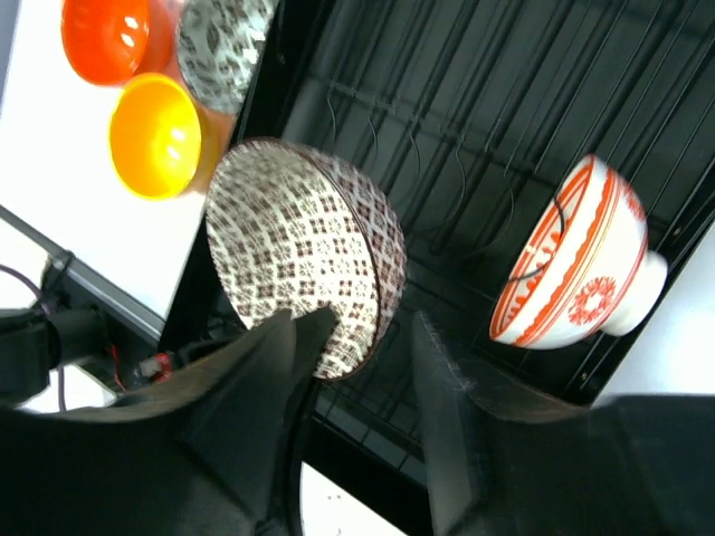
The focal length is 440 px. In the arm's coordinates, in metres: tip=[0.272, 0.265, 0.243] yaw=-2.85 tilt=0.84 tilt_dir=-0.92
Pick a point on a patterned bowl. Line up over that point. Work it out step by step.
Patterned bowl: at (306, 237)
Where the gripper would land: (383, 303)
Gap right in the image ≈ -0.062 m
Gap up in the image ≈ 0.025 m
Image right, in the arm's axes = (cos(yaw), sin(yaw)) = (cos(-2.85), sin(-2.85)) = (-0.958, -0.287)
Image up, in the arm's axes = (-sin(yaw), cos(yaw)) = (0.287, -0.958)
Move = gap right × image right + gap up × image up = -0.062 × (-0.958, -0.287) + 0.025 × (0.287, -0.958) = (0.067, -0.006) m
New position = tip + move = (0.272, 0.265) + (0.067, -0.006) = (0.339, 0.259) m
Length of the move = √(0.067² + (-0.006)²) = 0.067 m
Lined up before moving (within 0.02 m)? 0.067 ≥ 0.02, so no
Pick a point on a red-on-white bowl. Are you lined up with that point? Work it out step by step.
Red-on-white bowl: at (599, 281)
Where the gripper would land: (383, 303)
Gap right in the image ≈ 0.083 m
Gap up in the image ≈ 0.006 m
Image right, in the arm's axes = (cos(yaw), sin(yaw)) = (cos(-2.85), sin(-2.85)) = (-0.958, -0.287)
Image up, in the arm's axes = (-sin(yaw), cos(yaw)) = (0.287, -0.958)
Move = gap right × image right + gap up × image up = 0.083 × (-0.958, -0.287) + 0.006 × (0.287, -0.958) = (-0.078, -0.030) m
New position = tip + move = (0.272, 0.265) + (-0.078, -0.030) = (0.194, 0.235) m
Length of the move = √((-0.078)² + (-0.030)²) = 0.084 m
Lined up (within 0.02 m)? 0.084 ≥ 0.02, so no
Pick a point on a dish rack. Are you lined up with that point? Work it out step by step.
Dish rack: at (465, 103)
Where the gripper would land: (383, 303)
Gap right in the image ≈ 0.002 m
Gap up in the image ≈ 0.121 m
Image right, in the arm's axes = (cos(yaw), sin(yaw)) = (cos(-2.85), sin(-2.85)) = (-0.958, -0.287)
Image up, in the arm's axes = (-sin(yaw), cos(yaw)) = (0.287, -0.958)
Move = gap right × image right + gap up × image up = 0.002 × (-0.958, -0.287) + 0.121 × (0.287, -0.958) = (0.033, -0.116) m
New position = tip + move = (0.272, 0.265) + (0.033, -0.116) = (0.305, 0.149) m
Length of the move = √(0.033² + (-0.116)²) = 0.121 m
Lined up (within 0.02 m)? 0.121 ≥ 0.02, so no
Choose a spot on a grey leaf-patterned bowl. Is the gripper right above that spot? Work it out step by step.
Grey leaf-patterned bowl: at (221, 34)
Where the gripper would land: (383, 303)
Gap right in the image ≈ -0.217 m
Gap up in the image ≈ 0.204 m
Image right, in the arm's axes = (cos(yaw), sin(yaw)) = (cos(-2.85), sin(-2.85)) = (-0.958, -0.287)
Image up, in the arm's axes = (-sin(yaw), cos(yaw)) = (0.287, -0.958)
Move = gap right × image right + gap up × image up = -0.217 × (-0.958, -0.287) + 0.204 × (0.287, -0.958) = (0.266, -0.133) m
New position = tip + move = (0.272, 0.265) + (0.266, -0.133) = (0.538, 0.132) m
Length of the move = √(0.266² + (-0.133)²) = 0.297 m
Lined up (within 0.02 m)? 0.297 ≥ 0.02, so no
